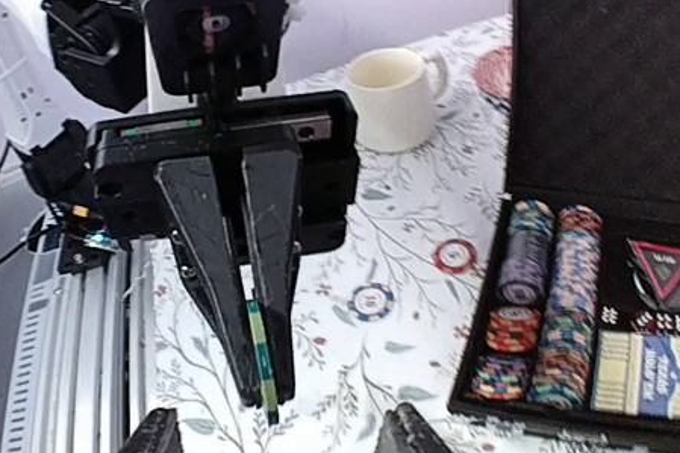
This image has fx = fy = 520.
Prompt: How far in front of the tool tip does the black case seen at x=632, y=118 sit along the gripper's pointing direction, ignoring sideways offset? No need to be exact.
Response: 12 in

Prompt: Is the black case seen at x=632, y=118 to your left, gripper-wise? True or false?
Response: false

Prompt: I need the approach-axis distance from the fingertips to the green chip seen at x=268, y=394. No need to be exact.
Response: 1 in

Prompt: aligned with the green chip seen at x=268, y=394 within 1.6 in? True or false?
Response: true

